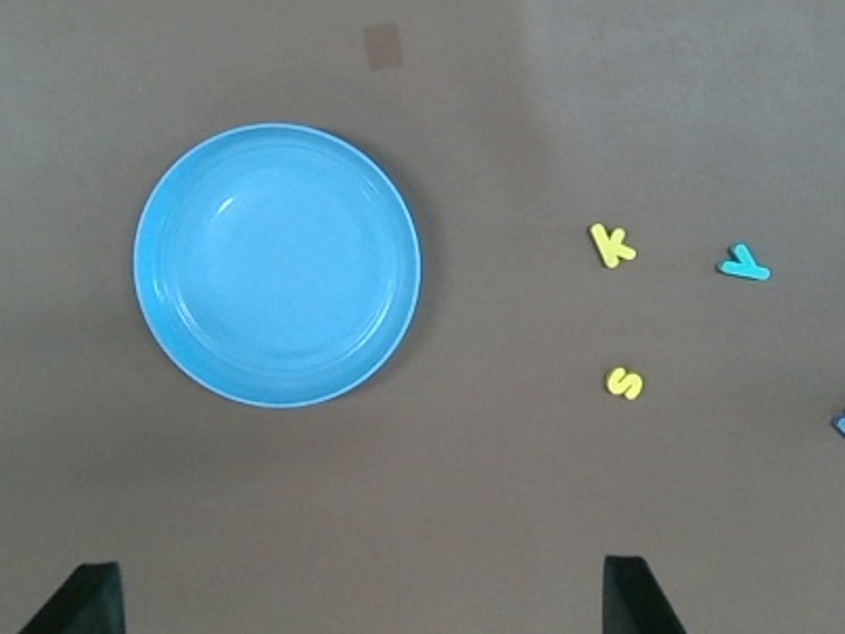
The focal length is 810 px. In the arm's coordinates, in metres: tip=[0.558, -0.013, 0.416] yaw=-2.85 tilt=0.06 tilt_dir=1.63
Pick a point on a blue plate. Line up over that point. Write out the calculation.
Blue plate: pixel (275, 247)
Going straight down, the gripper lands at: (411, 276)
Error right in the picture ~ -0.096 m
Error up in the picture ~ 0.020 m
Picture right, in the arm's axes = (cos(yaw), sin(yaw)) = (cos(-2.85), sin(-2.85)) = (-0.958, -0.287)
Picture up, in the arm's axes = (-sin(yaw), cos(yaw)) = (0.287, -0.958)
Move = error right * picture right + error up * picture up = -0.096 * (-0.958, -0.287) + 0.020 * (0.287, -0.958) = (0.098, 0.008) m
Goal = tip + move = (0.558, -0.013) + (0.098, 0.008) = (0.656, -0.005) m
Length of the move = sqrt(0.098**2 + 0.008**2) = 0.098 m
Lined up before the move (within 0.02 m)? 0.098 >= 0.02, so no
